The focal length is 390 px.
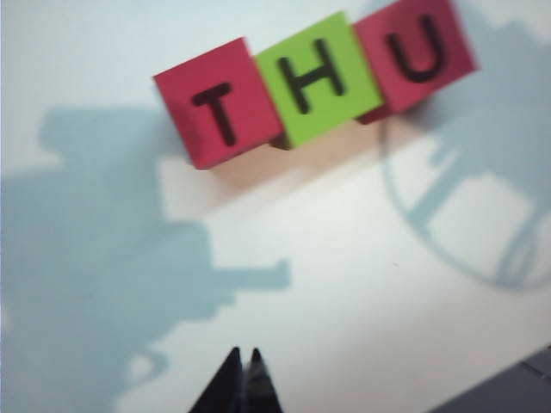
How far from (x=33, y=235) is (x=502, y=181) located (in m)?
0.308

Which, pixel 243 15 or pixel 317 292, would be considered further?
pixel 317 292

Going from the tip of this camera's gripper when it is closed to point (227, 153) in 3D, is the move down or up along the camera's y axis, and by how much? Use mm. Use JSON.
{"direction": "up", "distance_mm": 66}

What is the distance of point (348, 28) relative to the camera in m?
0.197

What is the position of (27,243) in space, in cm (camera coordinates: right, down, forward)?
(-16.3, 2.3, 25.1)

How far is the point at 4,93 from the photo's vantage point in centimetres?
23.9

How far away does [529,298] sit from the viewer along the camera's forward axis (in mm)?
273

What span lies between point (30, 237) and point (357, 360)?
0.231 meters

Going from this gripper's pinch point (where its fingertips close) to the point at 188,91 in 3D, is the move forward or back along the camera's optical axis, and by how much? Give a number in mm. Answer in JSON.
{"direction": "forward", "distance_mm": 102}

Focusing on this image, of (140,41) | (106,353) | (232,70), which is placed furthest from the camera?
(106,353)

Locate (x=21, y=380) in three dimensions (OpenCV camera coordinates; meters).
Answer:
(-0.175, 0.116, 0.261)

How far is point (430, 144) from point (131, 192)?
19.6 cm

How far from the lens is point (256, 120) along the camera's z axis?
0.200 metres

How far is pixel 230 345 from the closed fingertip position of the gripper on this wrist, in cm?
18.2

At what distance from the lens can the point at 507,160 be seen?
0.855 feet

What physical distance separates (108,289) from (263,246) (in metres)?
0.104

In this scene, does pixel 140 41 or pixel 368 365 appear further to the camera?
pixel 368 365

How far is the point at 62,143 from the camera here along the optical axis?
0.803 ft

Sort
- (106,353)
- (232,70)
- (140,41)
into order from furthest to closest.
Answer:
(106,353)
(140,41)
(232,70)

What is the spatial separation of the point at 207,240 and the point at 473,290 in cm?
18.4

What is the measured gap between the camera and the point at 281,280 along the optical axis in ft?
0.861

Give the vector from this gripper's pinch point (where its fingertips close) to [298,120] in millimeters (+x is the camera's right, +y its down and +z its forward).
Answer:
(17, -83, 106)

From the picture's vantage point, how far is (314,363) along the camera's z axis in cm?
27.0

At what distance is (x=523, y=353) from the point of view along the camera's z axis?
0.277 metres

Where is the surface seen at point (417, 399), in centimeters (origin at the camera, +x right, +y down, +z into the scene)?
(9.5, 13.6, 27.7)

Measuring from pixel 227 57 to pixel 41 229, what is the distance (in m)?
0.164

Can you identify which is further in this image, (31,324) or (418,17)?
(31,324)
